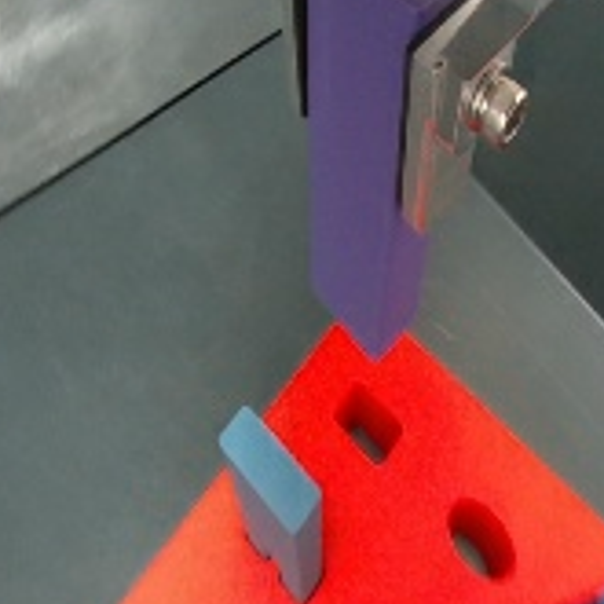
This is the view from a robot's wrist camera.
Please report the distance between the lens and the spot at (x=477, y=338). [centimetres] Just the number. 39.9
Say which is nearer to the lens: the spot at (x=166, y=345) or the spot at (x=378, y=525). spot at (x=378, y=525)
Compute the depth of the spot at (x=247, y=345) in camera coordinates. [centimetres] Just the number. 40.5
Find the distance between the spot at (x=89, y=309) and the camera. [centimetres] Just the number. 42.0
Who's closer to the camera, the spot at (x=162, y=188) or the spot at (x=488, y=338)? spot at (x=488, y=338)
